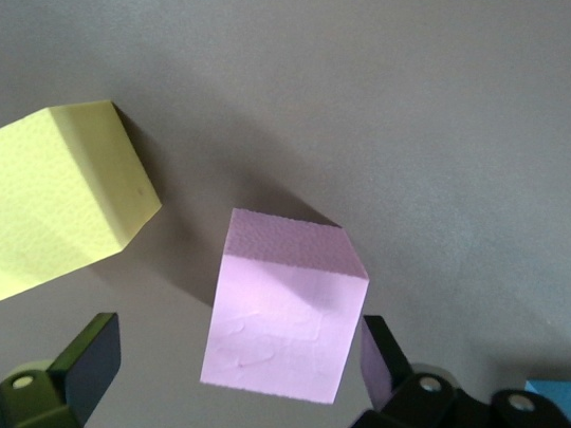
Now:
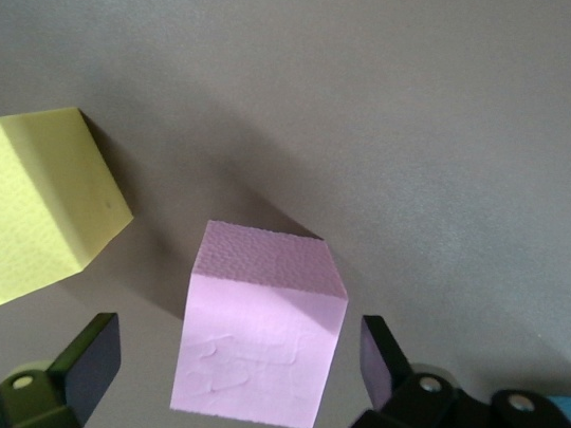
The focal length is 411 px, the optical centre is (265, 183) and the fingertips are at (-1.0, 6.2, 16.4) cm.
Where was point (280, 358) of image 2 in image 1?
[304, 335]
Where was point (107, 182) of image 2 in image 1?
[138, 171]
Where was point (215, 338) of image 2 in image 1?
[243, 316]
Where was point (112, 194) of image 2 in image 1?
[143, 183]
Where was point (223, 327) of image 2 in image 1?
[251, 305]
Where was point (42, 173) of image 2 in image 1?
[86, 160]
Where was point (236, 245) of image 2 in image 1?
[261, 231]
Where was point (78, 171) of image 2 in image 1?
[114, 160]
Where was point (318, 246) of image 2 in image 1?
[338, 233]
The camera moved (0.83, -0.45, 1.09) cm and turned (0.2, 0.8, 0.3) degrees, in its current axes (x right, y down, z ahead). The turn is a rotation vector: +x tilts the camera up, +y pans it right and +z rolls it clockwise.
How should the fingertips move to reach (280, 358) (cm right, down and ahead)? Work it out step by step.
Match in image 1: (304, 335)
Lens distortion: small
With the camera's turn undone = (304, 335) rotated by (-0.2, -0.8, -0.3) degrees = (299, 336)
Shift in y = 336 - 358 = -22 px
Pixels from centre = 336 - 183 = 153 px
Depth = (focal length · move down - pixels from centre · move ahead) / shift = (411 · (-0.45) - 153 · 1.09) / (-22) = (-184.95 - 166.77) / (-22) = -351.72 / (-22) = 16.0 cm
Right of the camera = (x - centre x) · depth / focal length = (280 - 265) · 16.0 / 411 = 0.6 cm
Down from the camera = (y - centre y) · depth / focal length = (358 - 183) · 16.0 / 411 = 6.8 cm
Offset = (right, down, depth) - fingertips = (0.6, 6.8, 16.0) - (-1.0, 6.2, 16.4) = (1.6, 0.6, -0.4) cm
Would the fingertips close on that exact spot? yes
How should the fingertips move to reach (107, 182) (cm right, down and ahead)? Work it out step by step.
Match in image 1: (138, 171)
Lens distortion: small
With the camera's turn undone = (138, 171) rotated by (-0.2, -0.8, -0.3) degrees = (132, 173)
Shift in x = 132 - 107 = 25 px
Pixels from centre = 132 - 265 = -133 px
Depth = (focal length · move right - pixels from centre · move ahead) / shift = (411 · 0.83 - (-133) · 1.09) / 25 = (341.13 - (-144.97)) / 25 = 486.1 / 25 = 19.4 cm
Right of the camera = (x - centre x) · depth / focal length = (107 - 265) · 19.4 / 411 = -7.5 cm
Down from the camera = (y - centre y) · depth / focal length = (182 - 183) · 19.4 / 411 = 0.0 cm
Offset = (right, down, depth) - fingertips = (-7.5, 0.0, 19.4) - (-1.0, 6.2, 16.4) = (-6.5, -6.2, 3.0) cm
Would the fingertips close on that exact spot? no
